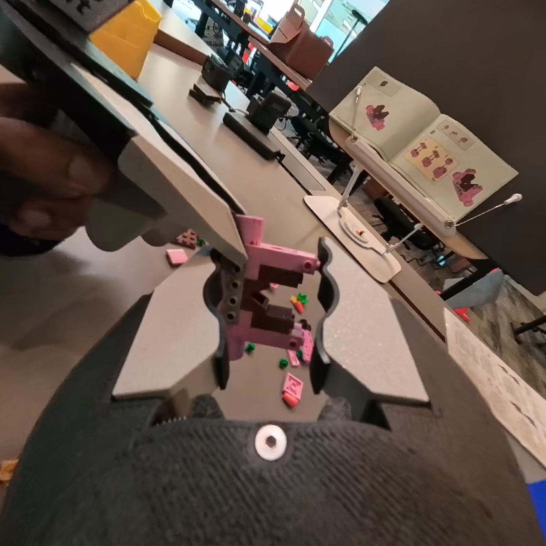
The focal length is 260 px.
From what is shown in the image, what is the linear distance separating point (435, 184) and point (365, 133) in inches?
5.17

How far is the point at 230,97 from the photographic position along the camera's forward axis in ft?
2.25

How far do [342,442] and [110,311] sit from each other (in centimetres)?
18.2

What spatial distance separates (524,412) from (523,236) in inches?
11.92

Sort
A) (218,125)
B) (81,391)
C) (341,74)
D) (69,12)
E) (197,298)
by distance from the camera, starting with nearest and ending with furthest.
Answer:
(81,391) → (197,298) → (69,12) → (341,74) → (218,125)

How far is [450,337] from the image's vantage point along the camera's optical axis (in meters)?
0.47

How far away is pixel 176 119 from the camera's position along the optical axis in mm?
428

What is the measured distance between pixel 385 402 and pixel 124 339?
2.80 inches

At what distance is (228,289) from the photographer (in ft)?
0.42

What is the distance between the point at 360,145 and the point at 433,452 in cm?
42.8

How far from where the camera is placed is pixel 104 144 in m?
0.10

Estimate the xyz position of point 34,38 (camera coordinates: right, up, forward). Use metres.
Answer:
(-0.084, 0.083, 0.088)

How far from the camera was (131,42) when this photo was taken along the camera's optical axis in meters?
0.38

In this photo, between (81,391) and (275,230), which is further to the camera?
(275,230)

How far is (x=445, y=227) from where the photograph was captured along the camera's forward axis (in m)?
0.37

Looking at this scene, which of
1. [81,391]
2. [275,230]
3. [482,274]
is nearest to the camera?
[81,391]

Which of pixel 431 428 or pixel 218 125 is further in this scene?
pixel 218 125

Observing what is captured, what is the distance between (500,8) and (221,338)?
585 millimetres

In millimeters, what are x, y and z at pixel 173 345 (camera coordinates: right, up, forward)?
(-28, -20, 74)

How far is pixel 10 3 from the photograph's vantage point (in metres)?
0.10

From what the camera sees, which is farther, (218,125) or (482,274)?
(482,274)

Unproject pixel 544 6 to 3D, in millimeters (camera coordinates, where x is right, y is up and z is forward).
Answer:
(366, 361, 337)

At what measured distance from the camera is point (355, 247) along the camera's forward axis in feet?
1.63
